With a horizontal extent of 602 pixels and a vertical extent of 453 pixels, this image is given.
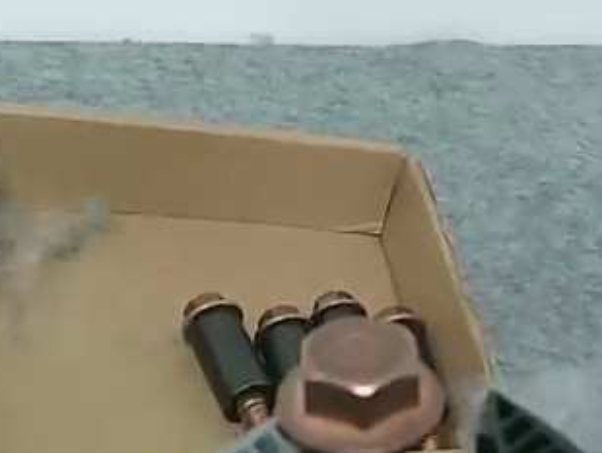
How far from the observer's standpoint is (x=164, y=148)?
1.168 feet

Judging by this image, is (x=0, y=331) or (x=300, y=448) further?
(x=0, y=331)

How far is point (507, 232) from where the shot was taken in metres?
0.405

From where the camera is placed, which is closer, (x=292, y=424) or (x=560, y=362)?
(x=292, y=424)

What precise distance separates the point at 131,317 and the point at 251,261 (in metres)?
0.056

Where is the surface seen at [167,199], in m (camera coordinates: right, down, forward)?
(-0.053, -0.011, 0.369)

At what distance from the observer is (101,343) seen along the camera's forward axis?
1.036 ft

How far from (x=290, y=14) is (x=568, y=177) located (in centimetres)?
19.3

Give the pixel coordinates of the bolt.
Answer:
(360, 382)

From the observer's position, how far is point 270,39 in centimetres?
53.5

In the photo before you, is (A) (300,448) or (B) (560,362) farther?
(B) (560,362)

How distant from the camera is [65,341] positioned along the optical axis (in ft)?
1.030

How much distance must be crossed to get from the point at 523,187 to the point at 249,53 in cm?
17.2

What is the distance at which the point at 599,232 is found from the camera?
0.411 m

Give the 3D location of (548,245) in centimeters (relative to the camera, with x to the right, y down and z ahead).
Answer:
(11.5, 0.9, 40.0)

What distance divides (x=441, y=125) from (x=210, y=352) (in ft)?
0.739

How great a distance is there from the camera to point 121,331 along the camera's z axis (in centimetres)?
32.2

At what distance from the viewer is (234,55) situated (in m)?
0.498
